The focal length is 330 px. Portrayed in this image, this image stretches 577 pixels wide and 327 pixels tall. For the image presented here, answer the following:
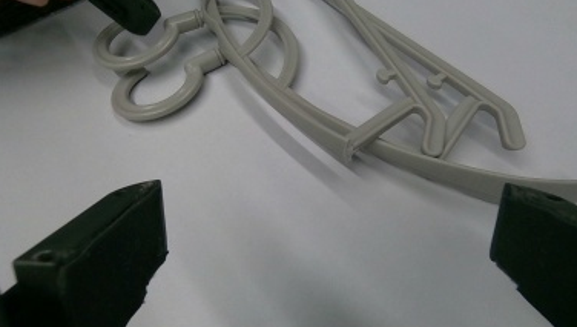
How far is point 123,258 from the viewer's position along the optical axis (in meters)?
0.07

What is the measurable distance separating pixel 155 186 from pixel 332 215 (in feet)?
0.34

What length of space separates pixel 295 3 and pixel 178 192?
0.19 meters

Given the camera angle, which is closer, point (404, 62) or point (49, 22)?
point (404, 62)

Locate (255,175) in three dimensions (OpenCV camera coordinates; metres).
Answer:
(-0.019, 0.007, 0.190)

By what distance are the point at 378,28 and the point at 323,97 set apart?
7.3 centimetres

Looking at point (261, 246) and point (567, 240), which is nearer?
point (567, 240)

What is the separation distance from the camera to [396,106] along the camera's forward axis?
7.09 inches

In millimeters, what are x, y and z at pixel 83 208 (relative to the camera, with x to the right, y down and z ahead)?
(-116, 25, 190)

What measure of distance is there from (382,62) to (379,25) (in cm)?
4.0

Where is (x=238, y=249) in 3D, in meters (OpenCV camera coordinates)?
(-0.025, 0.043, 0.166)

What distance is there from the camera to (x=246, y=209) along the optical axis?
0.18 metres

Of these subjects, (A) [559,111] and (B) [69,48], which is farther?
(B) [69,48]

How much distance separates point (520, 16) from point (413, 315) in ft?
0.79

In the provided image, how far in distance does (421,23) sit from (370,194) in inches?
6.16

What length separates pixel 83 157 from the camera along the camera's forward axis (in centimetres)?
21.1

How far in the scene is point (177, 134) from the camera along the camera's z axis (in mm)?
213

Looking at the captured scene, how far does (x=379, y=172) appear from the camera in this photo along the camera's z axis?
0.597 ft

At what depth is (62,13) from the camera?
310mm

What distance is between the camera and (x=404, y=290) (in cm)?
14.6

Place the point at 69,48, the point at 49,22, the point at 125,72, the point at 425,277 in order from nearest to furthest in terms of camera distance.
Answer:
the point at 425,277, the point at 125,72, the point at 69,48, the point at 49,22

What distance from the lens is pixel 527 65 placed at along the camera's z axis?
0.22 m

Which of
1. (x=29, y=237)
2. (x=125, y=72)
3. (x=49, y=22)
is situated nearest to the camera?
(x=29, y=237)
